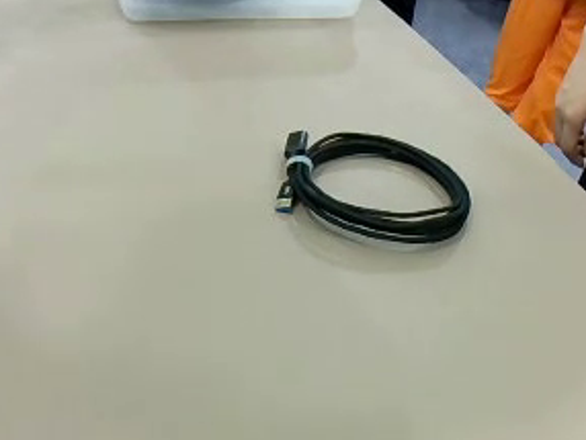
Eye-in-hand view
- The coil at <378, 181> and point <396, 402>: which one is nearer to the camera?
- Point <396, 402>, it seems.
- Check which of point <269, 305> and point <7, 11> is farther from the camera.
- I'd go with point <7, 11>.
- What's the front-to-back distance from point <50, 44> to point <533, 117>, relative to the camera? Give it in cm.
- Around 113.1 centimetres, I think.
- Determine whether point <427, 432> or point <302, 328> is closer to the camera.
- It's point <427, 432>.
